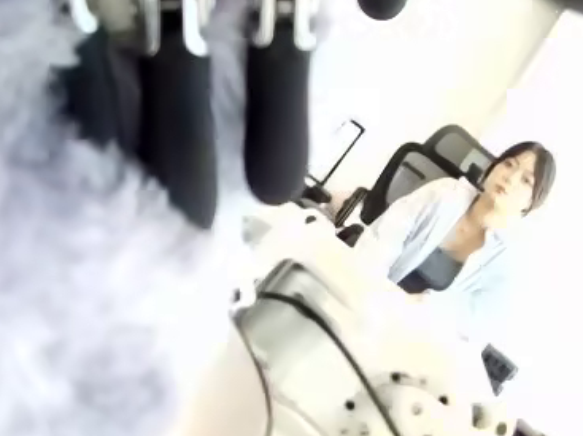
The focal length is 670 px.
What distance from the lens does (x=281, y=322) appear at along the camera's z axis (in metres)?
0.243

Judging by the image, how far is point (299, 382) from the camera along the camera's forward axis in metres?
0.240

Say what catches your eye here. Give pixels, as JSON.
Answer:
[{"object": "person", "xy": [469, 232]}]

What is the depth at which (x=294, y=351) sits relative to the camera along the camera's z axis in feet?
0.788

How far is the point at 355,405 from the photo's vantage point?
0.775 feet

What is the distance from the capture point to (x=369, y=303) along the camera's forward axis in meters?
0.245

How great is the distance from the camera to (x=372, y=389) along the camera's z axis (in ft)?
0.765

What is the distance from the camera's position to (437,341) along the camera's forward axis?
0.241 meters
